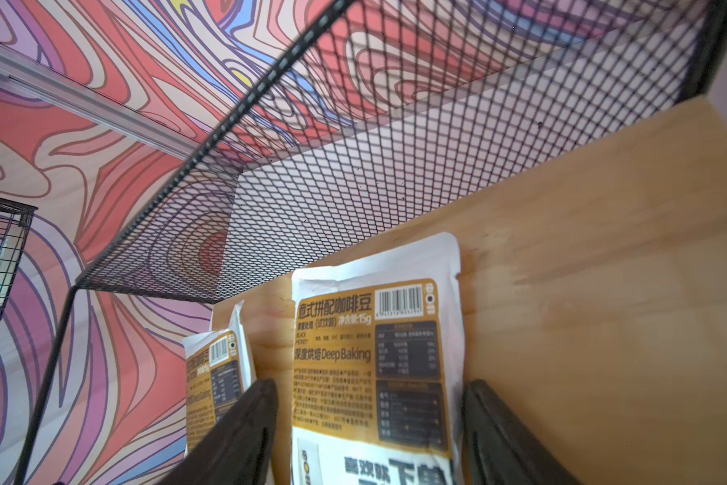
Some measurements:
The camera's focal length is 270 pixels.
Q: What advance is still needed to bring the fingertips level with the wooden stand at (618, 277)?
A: Something like 0.9 centimetres.
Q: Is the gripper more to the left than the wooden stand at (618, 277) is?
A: Yes.
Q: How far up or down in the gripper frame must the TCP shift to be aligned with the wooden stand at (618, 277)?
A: Move 4.1 centimetres up.
